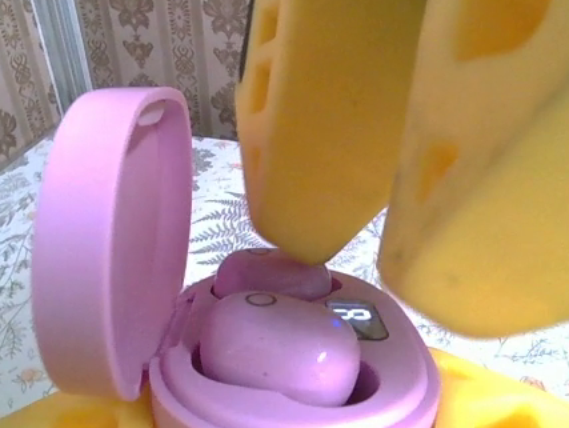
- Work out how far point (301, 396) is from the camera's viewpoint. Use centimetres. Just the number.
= 6.1
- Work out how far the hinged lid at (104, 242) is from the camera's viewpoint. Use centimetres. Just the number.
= 5.0
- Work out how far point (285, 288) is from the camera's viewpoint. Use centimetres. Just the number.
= 8.7
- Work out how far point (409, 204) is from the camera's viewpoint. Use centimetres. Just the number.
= 4.9
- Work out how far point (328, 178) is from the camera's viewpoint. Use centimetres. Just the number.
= 8.8
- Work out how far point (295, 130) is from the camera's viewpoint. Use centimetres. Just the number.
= 8.5
